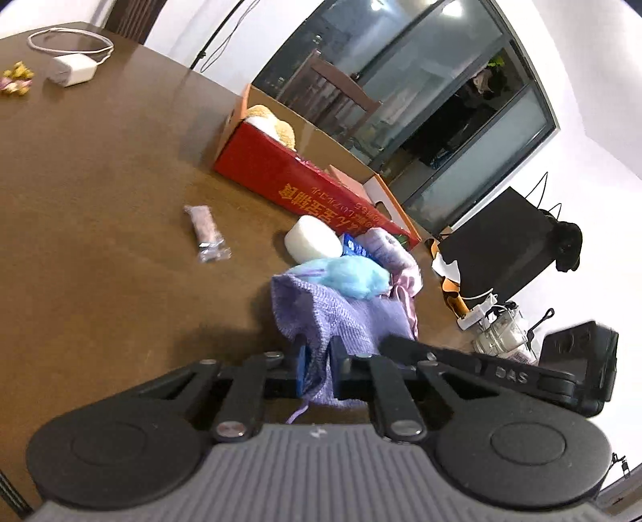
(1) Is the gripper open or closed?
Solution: Partly open
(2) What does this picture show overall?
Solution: A black gripper reaches toward soft purple and blue items on a brown table, with a red cardboard box, a white roll and a small wrapped packet nearby.
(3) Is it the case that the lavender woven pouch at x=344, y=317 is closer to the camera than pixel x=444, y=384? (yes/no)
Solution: No
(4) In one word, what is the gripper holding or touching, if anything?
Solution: Fabric
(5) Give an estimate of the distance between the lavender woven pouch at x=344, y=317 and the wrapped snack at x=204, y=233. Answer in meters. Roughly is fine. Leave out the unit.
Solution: 0.14
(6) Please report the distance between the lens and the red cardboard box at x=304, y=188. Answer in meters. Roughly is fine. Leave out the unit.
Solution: 0.36
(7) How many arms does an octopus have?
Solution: Eight arms
